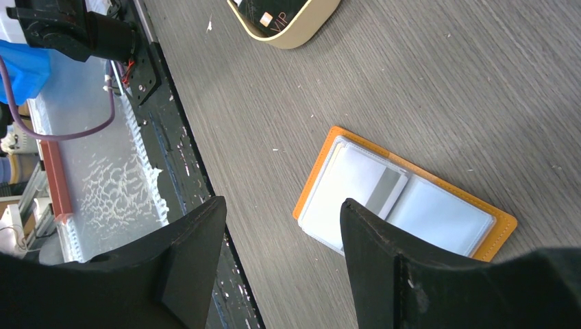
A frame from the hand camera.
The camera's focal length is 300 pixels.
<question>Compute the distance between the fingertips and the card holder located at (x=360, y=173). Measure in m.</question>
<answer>0.116 m</answer>
